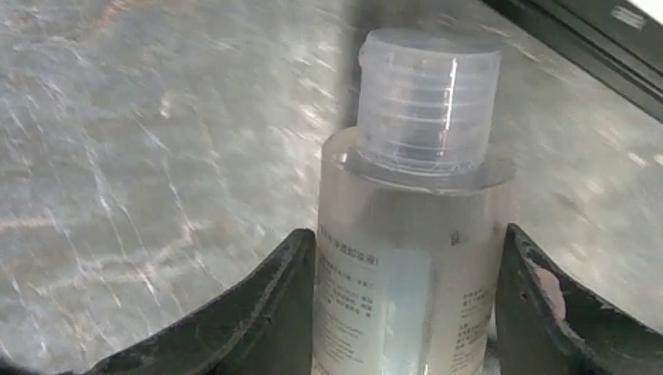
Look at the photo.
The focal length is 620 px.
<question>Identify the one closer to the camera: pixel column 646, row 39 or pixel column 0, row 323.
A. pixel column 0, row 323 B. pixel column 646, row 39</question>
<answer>B</answer>
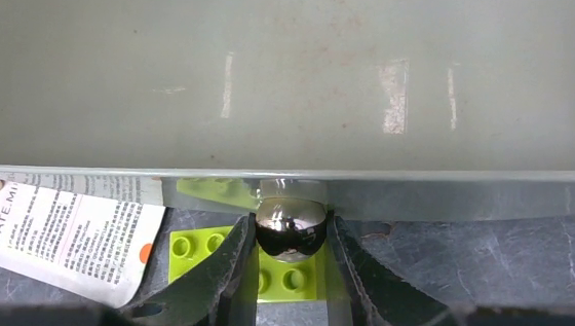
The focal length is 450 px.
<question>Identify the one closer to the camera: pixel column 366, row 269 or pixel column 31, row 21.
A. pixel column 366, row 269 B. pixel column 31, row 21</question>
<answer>A</answer>
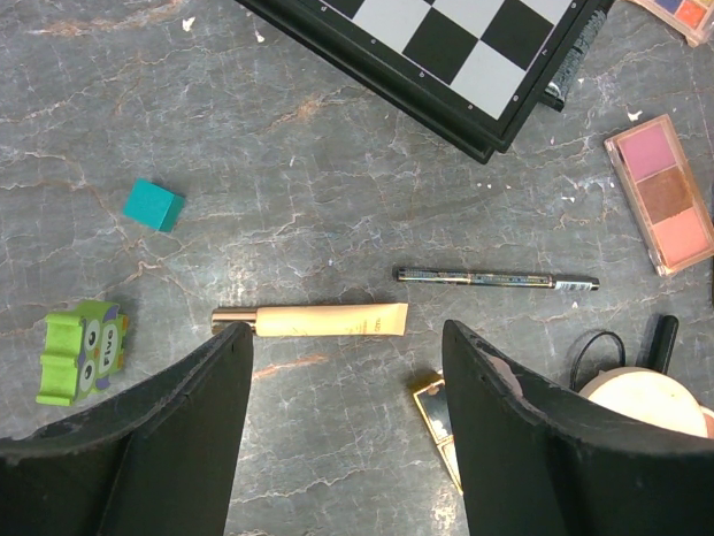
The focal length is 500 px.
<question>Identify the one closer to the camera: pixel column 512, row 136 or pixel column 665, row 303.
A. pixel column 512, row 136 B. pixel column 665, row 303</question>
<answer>A</answer>
